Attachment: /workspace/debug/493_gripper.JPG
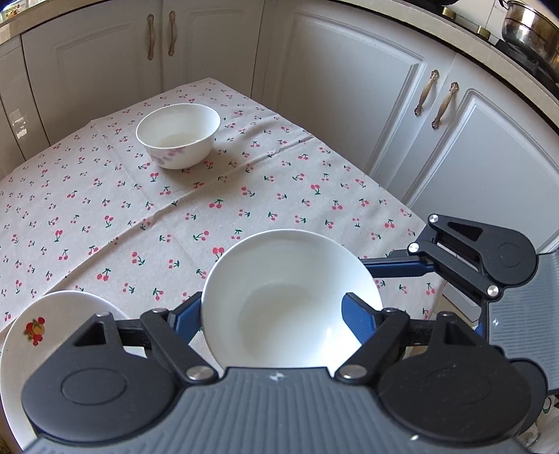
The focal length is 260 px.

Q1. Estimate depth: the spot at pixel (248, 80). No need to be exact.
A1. Around 0.86 m

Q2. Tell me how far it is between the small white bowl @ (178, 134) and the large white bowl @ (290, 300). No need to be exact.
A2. Around 0.29 m

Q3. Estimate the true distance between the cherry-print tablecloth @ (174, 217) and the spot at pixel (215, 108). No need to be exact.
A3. Around 0.24 m

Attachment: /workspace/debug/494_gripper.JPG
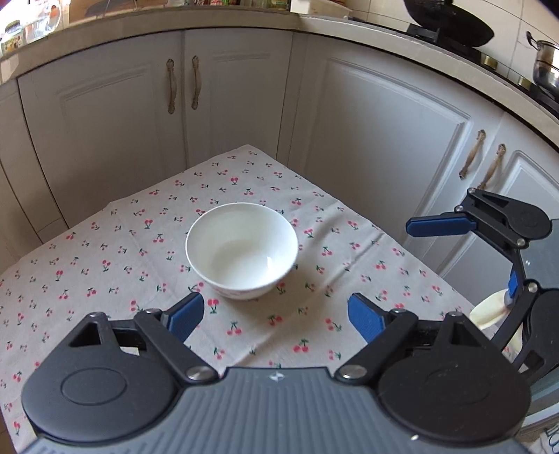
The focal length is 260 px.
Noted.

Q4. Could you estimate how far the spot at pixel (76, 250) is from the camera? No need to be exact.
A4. Around 0.27 m

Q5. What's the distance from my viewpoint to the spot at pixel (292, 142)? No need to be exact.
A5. Around 0.87 m

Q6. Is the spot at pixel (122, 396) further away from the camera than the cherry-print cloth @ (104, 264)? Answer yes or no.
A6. No

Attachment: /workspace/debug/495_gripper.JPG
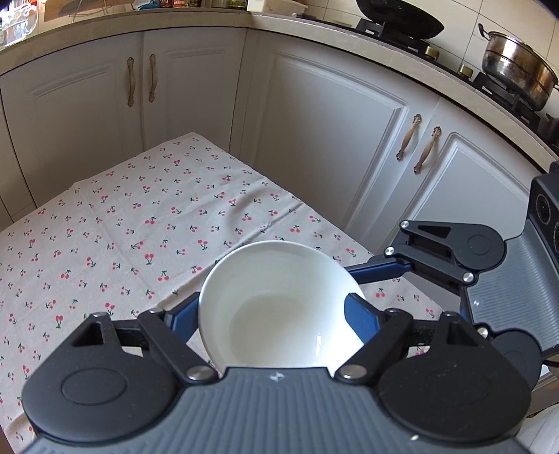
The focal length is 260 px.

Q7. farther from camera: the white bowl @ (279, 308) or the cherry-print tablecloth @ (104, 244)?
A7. The cherry-print tablecloth

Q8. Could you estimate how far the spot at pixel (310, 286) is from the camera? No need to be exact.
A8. Around 0.19 m

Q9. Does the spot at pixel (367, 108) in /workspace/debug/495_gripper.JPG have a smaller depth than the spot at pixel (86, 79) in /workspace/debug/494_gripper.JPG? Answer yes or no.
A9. No

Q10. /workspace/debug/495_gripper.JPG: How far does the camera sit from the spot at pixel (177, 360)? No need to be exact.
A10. Around 0.06 m

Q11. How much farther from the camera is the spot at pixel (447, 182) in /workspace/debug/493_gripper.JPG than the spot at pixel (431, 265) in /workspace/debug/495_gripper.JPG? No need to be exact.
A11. 0.43 m

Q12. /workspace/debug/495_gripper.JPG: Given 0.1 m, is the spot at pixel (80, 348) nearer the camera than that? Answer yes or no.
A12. Yes

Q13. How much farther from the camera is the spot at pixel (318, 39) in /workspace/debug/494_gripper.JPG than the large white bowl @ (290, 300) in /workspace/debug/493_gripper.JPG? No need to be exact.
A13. 0.42 m

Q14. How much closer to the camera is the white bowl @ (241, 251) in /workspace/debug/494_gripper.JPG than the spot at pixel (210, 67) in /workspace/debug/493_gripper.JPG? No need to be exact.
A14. 0.39 m

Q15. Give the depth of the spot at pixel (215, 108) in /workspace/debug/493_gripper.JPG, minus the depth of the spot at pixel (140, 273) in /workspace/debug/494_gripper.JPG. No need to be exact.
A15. 0.14 m

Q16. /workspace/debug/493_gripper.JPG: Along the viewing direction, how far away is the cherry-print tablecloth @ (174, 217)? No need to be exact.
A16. Around 0.27 m

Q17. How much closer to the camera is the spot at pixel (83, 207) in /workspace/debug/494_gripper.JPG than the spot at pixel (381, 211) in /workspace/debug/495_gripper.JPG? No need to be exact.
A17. 0.22 m

